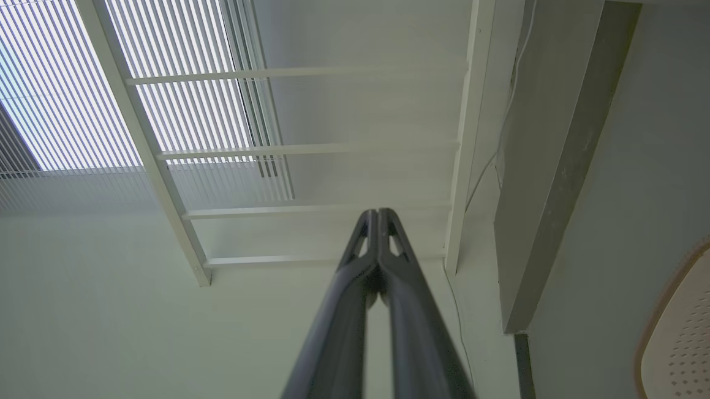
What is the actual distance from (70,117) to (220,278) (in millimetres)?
752

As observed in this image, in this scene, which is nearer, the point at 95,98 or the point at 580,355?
the point at 580,355

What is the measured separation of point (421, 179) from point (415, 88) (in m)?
0.305

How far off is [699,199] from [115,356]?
1515mm

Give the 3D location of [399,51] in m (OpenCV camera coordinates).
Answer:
(0.128, -0.423, 0.844)

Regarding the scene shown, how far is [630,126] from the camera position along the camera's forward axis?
1.660ft

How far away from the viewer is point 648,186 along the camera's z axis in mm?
479

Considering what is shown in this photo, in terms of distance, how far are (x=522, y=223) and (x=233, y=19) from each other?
35.84 inches

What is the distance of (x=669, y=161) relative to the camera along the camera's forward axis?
1.437 feet

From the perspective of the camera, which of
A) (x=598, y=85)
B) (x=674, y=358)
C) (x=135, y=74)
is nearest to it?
(x=674, y=358)

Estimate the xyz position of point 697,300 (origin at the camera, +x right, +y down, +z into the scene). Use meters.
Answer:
(0.401, 0.119, 0.318)

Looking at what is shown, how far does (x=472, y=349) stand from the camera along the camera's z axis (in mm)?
933

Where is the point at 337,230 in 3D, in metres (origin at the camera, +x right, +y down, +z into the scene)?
(-0.058, 0.106, 1.034)

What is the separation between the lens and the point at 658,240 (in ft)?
1.532

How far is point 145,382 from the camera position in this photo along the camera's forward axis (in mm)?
966

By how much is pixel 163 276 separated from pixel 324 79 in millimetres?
872

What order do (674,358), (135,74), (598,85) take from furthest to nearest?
1. (135,74)
2. (598,85)
3. (674,358)

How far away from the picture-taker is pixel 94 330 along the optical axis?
1.029m

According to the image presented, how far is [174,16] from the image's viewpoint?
2.381ft

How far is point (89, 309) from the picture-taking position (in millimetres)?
1054

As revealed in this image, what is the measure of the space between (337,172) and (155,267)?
726mm

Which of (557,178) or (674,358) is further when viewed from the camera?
(557,178)
